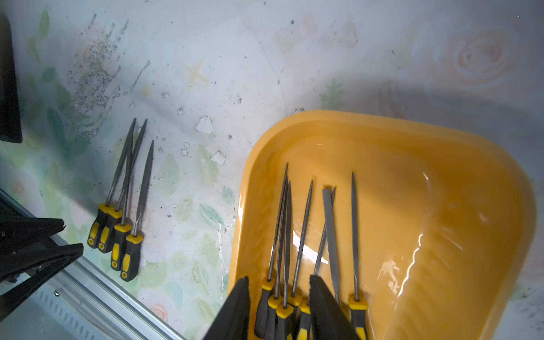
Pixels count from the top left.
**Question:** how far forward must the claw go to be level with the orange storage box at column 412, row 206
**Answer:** 0.08 m

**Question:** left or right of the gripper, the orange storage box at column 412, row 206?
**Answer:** right

